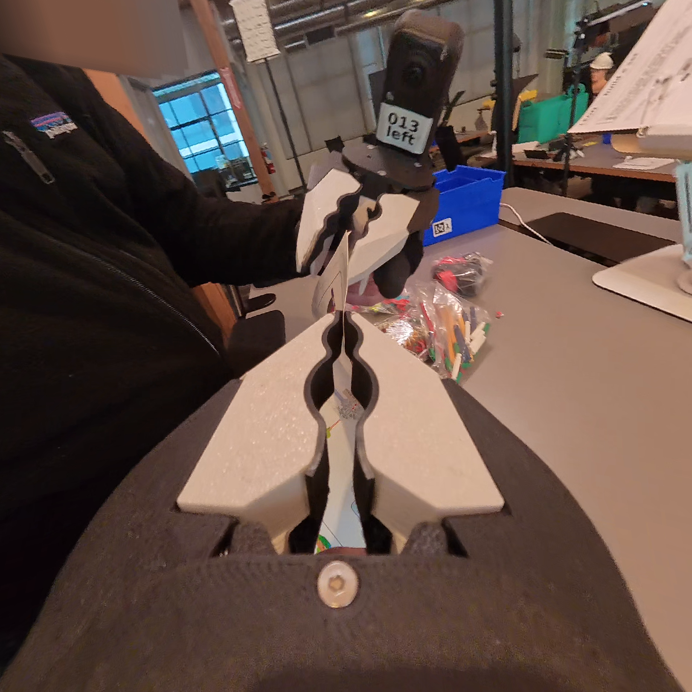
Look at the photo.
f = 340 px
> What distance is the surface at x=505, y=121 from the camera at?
Its depth is about 109.5 centimetres.
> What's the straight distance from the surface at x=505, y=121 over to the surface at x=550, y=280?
I get 85.9 centimetres.
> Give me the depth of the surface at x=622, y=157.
Roughly 199.0 centimetres from the viewpoint.
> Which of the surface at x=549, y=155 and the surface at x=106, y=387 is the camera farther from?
The surface at x=549, y=155, it's more distant.
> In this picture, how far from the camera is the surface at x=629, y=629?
Looks like 4.9 centimetres.
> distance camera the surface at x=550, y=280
I'd say 52.4 centimetres.
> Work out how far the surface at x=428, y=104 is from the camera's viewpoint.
About 23.6 centimetres from the camera.
